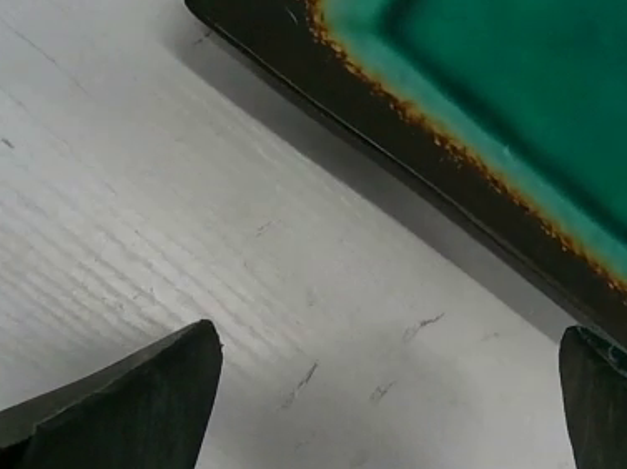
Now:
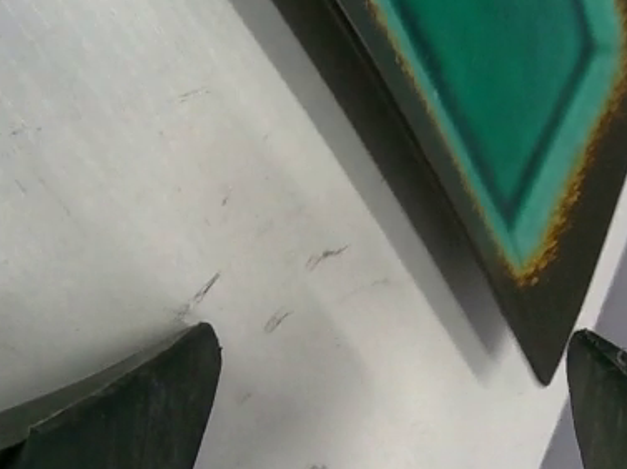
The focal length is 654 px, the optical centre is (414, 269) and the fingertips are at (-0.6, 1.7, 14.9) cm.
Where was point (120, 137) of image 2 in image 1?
[212, 278]
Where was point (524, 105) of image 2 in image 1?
out of view
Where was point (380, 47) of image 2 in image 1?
[411, 139]
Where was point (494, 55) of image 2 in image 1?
[580, 85]
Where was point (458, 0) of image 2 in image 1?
[518, 52]
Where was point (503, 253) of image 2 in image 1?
[622, 282]
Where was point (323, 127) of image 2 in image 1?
[401, 215]
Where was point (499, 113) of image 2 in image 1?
[600, 140]
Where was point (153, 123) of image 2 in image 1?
[238, 259]
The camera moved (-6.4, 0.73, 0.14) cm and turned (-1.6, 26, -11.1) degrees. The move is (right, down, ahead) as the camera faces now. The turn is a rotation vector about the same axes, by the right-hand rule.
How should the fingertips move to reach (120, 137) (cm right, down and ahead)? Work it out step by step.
In image 1: (212, 278)
Lens distortion: small
With the camera's turn undone = (212, 278) rotated by (1.6, -26, 11.1) degrees = (-192, 173)
Disparity in x = -192 − 120 = -312 px
Pixels from centre = -192 − 414 = -606 px
Depth = (focal length × move right − pixels from centre × move ahead) ÷ disparity = (654 × (-6.4) − (-606) × 0.14) ÷ (-312) = (-4185.6 − (-84.84)) ÷ (-312) = -4100.76 ÷ (-312) = 13.1 cm
Right of the camera = (x − centre x) × depth ÷ focal length = (120 − 414) × 13.1 ÷ 654 = -5.9 cm
Down from the camera = (y − centre y) × depth ÷ focal length = (137 − 269) × 13.1 ÷ 654 = -2.6 cm
From the fingertips = (right, down, depth) − fingertips = (-5.9, -2.6, 13.1) − (-0.6, 1.7, 14.9) = (-5.3, -4.3, -1.8) cm
Between the fingers? no
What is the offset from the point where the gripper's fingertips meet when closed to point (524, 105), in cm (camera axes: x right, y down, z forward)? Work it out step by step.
In image 1: out of view, so can't triangulate
Depth by eye ≈ 25.2 cm
Right of the camera = (x − centre x) × depth ÷ focal length = (524 − 414) × 25.2 ÷ 654 = 4.2 cm
Down from the camera = (y − centre y) × depth ÷ focal length = (105 − 269) × 25.2 ÷ 654 = -6.3 cm
From the fingertips = (right, down, depth) − fingertips = (4.2, -6.3, 25.2) − (-0.6, 1.7, 14.9) = (4.8, -8.0, 10.3) cm
Between the fingers? no
